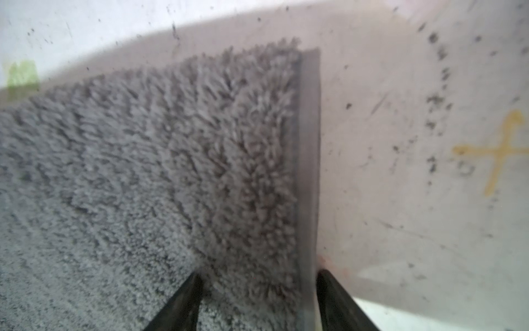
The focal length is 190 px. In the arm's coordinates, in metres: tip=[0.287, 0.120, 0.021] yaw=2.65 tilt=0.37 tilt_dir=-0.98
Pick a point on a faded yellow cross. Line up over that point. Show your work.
Faded yellow cross: at (465, 149)
Where the gripper would land: (257, 281)
Gap right in the picture: about 0.074 m
Gap up in the picture: about 0.065 m
Picture right, in the arm's axes = (cos(yaw), sin(yaw)) = (cos(2.65), sin(2.65)) = (-0.882, 0.472)
Picture up, in the arm's axes = (-sin(yaw), cos(yaw)) = (-0.472, -0.882)
Move = gap right * picture right + gap up * picture up = 0.074 * (-0.882, 0.472) + 0.065 * (-0.472, -0.882) = (-0.096, -0.022) m
Goal = tip + move = (0.287, 0.120) + (-0.096, -0.022) = (0.191, 0.098) m
Length of the move = sqrt((-0.096)^2 + (-0.022)^2) = 0.098 m
Already lined up (within 0.02 m)? 0.098 >= 0.02, so no
